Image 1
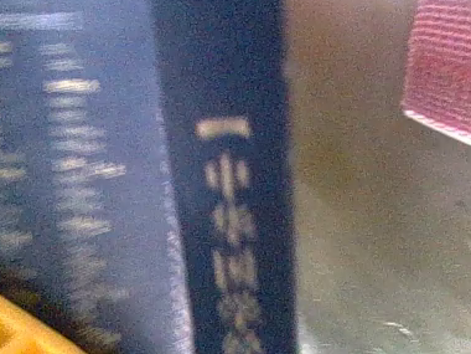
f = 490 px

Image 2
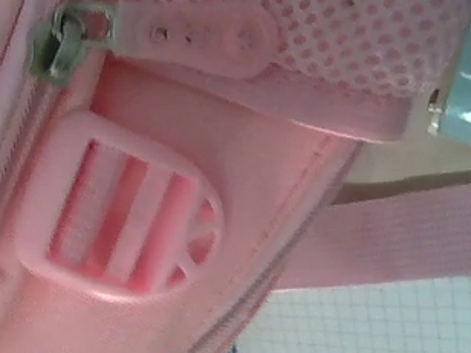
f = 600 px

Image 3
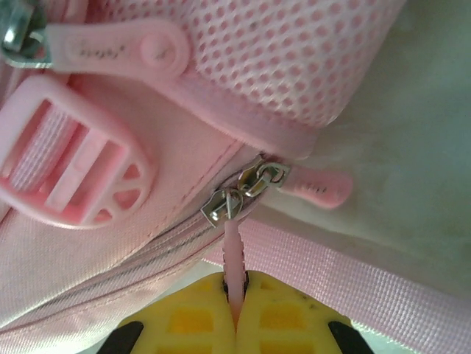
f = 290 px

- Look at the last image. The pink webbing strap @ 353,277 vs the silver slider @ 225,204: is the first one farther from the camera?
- yes
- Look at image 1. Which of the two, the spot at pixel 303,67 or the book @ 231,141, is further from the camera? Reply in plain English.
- Comparing the book @ 231,141 and the spot at pixel 303,67, the more distant object is the spot at pixel 303,67.
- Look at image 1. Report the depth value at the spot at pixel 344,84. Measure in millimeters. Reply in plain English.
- The range from the camera to the spot at pixel 344,84 is 111 millimeters.
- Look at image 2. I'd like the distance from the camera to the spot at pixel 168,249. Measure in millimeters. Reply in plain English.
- The spot at pixel 168,249 sits 119 millimeters from the camera.
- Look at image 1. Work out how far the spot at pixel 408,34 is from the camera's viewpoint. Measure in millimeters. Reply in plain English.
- The spot at pixel 408,34 lies at roughly 90 millimeters from the camera.
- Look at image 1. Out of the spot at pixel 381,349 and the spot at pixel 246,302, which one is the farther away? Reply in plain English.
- Measured from the camera, the farther of the spot at pixel 381,349 and the spot at pixel 246,302 is the spot at pixel 381,349.
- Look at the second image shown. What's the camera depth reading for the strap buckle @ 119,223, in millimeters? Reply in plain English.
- The distance between the lens and the strap buckle @ 119,223 is 117 millimeters.
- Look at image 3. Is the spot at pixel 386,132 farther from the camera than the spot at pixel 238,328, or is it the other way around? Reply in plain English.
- Seen from the camera, of the spot at pixel 386,132 and the spot at pixel 238,328 the further one is the spot at pixel 386,132.
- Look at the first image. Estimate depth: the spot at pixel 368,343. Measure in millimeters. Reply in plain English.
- From the lens, the spot at pixel 368,343 is about 140 millimeters away.
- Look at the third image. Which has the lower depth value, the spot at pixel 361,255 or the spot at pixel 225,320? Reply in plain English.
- Depth-wise, of the spot at pixel 361,255 and the spot at pixel 225,320, the nearer is the spot at pixel 225,320.
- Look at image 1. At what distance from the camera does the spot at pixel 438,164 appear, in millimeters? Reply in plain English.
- The camera is separated from the spot at pixel 438,164 by 94 millimeters.
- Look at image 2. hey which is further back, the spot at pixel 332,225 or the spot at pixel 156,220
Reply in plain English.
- Measured from the camera, the farther of the spot at pixel 332,225 and the spot at pixel 156,220 is the spot at pixel 332,225.
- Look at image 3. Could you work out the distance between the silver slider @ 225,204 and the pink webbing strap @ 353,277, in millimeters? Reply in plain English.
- The direct distance between the silver slider @ 225,204 and the pink webbing strap @ 353,277 works out to 66 millimeters.
